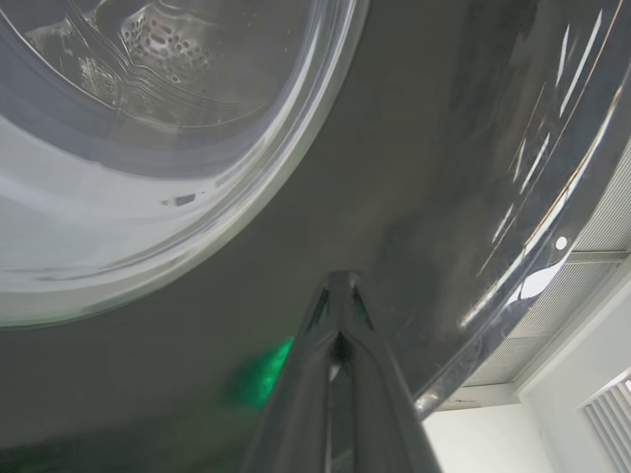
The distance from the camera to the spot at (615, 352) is 162 cm.
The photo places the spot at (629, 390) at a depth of 154 cm.
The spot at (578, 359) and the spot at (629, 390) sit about 31 cm from each other.
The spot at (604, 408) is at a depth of 163 cm.
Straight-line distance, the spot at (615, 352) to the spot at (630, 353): 8 cm.
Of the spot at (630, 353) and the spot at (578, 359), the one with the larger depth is the spot at (578, 359).
